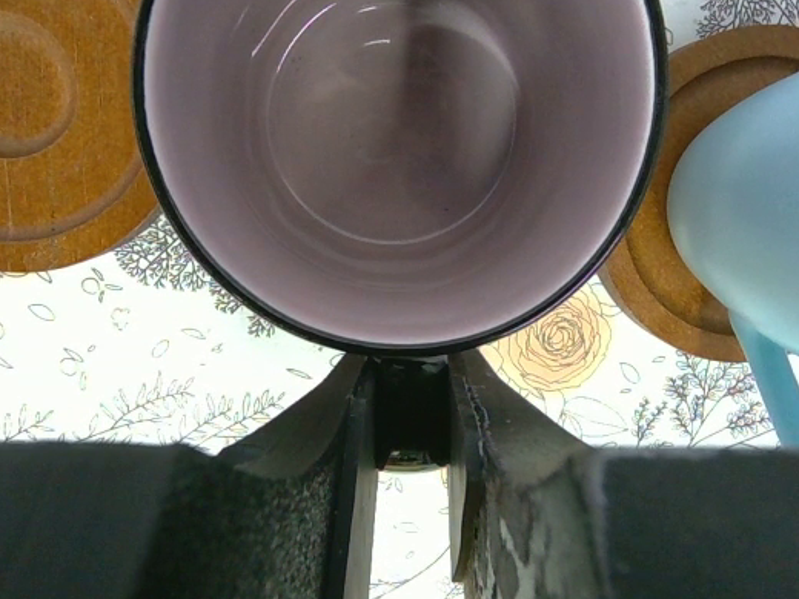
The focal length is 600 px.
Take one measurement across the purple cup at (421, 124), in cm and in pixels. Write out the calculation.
Actual span ≈ 8.6 cm
Endpoints: (137, 124), (661, 124)
Apparent span = 661 − 137 = 524 px
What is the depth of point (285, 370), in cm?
20.2
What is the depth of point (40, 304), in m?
0.19
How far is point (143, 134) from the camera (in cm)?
9.6
